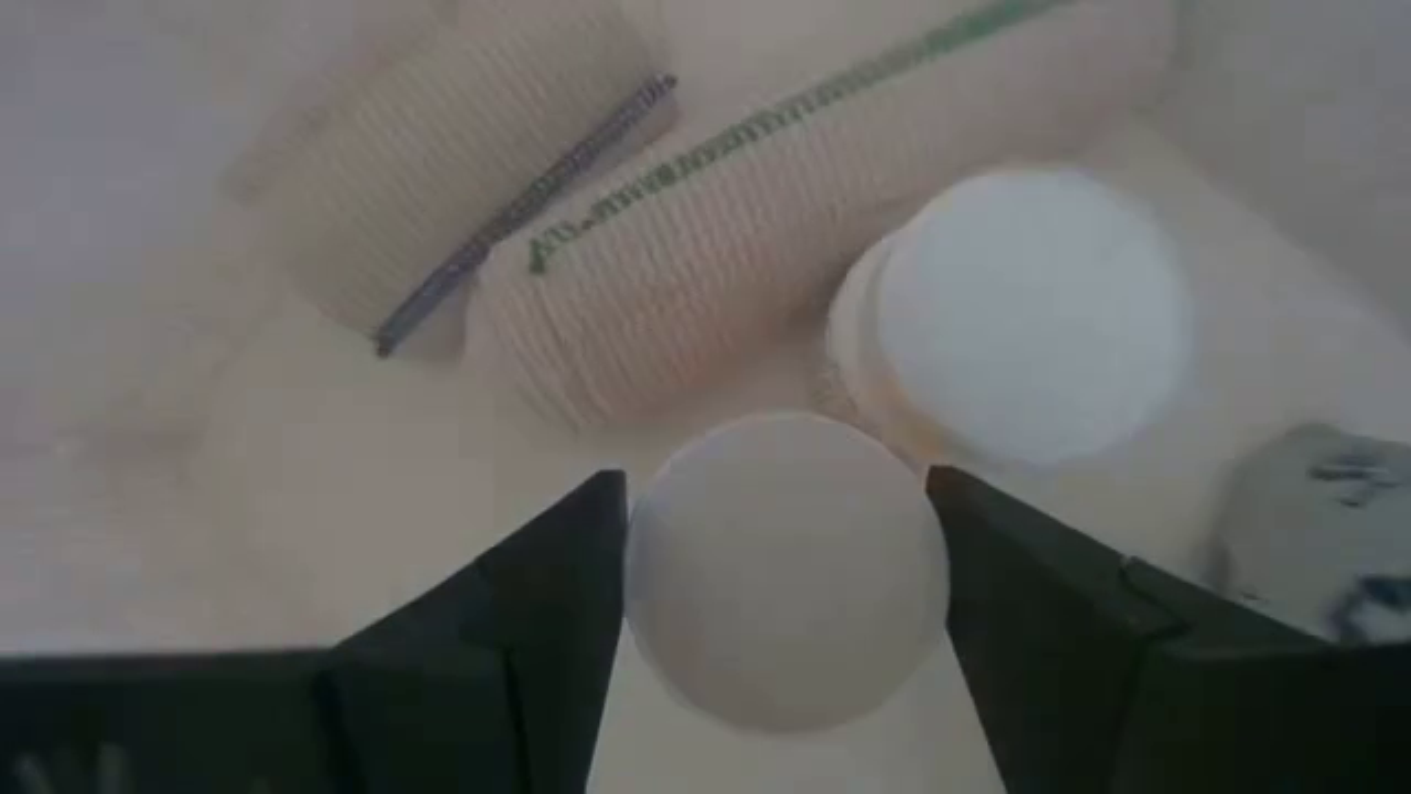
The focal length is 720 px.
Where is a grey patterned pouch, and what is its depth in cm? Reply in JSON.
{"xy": [1323, 530], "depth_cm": 15.7}
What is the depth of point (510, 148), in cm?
16.6
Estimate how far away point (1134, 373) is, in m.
0.101
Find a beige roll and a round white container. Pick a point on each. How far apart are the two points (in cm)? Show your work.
Beige roll: pixel (728, 243), depth ≈ 15.4 cm
Round white container: pixel (783, 570), depth ≈ 8.9 cm
Offset across the image ≈ 5.5 cm
Depth offset = 15.4 − 8.9 = 6.5 cm
Straight-line distance = √(offset across the image² + depth offset²) = √(5.5² + 6.5²) = 8.5 cm
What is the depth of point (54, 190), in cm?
22.1
